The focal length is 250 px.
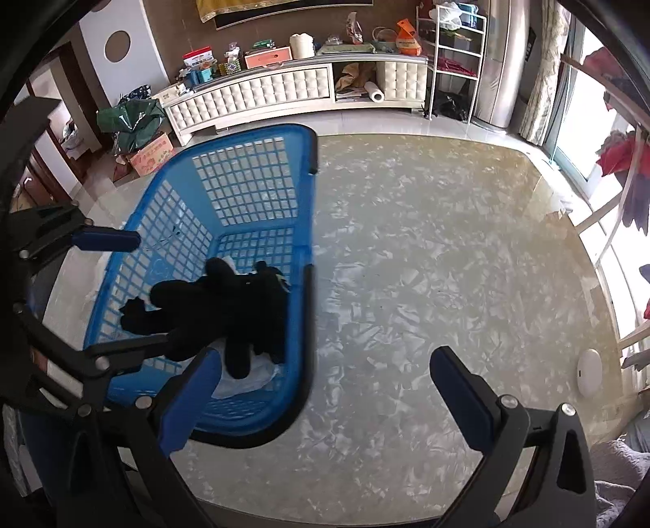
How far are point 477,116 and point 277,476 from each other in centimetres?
195.6

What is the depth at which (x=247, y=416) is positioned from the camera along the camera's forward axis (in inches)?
3.87

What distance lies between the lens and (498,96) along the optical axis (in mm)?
984

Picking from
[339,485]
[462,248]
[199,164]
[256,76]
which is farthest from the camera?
[256,76]

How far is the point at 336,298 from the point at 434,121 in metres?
1.56

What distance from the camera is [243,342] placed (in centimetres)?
18.3

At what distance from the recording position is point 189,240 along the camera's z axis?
26.0 centimetres

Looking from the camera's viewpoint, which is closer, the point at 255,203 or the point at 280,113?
the point at 255,203

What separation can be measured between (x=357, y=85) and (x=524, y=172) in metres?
1.44

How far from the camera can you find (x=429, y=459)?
0.556 feet

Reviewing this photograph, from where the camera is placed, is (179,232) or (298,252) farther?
(179,232)

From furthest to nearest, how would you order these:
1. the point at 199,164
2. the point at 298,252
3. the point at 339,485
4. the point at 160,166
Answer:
1. the point at 160,166
2. the point at 199,164
3. the point at 339,485
4. the point at 298,252

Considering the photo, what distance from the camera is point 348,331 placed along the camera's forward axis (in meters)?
0.24

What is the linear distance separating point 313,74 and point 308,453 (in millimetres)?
1609

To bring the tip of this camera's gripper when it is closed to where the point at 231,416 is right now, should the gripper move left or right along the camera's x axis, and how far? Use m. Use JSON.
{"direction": "left", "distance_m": 0.048}

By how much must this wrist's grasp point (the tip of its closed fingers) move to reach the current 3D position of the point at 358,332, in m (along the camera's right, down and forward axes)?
(0.030, 0.019, 0.113)

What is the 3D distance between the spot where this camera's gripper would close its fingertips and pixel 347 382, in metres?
0.11

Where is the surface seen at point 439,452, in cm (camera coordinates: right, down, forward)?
(10.5, 16.5, 17.2)

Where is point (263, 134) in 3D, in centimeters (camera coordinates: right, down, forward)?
(-6.6, -14.7, 22.2)

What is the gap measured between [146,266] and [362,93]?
1615mm

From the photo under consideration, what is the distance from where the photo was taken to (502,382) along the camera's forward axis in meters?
0.20

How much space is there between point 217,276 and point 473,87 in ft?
5.99

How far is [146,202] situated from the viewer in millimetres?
191

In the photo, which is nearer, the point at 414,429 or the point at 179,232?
the point at 414,429

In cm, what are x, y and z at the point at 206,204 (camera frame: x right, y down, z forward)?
(-15.2, -9.1, 27.8)

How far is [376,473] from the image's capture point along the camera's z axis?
17.0 centimetres

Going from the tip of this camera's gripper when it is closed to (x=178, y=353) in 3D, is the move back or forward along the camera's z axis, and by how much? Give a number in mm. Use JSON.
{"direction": "forward", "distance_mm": 24}
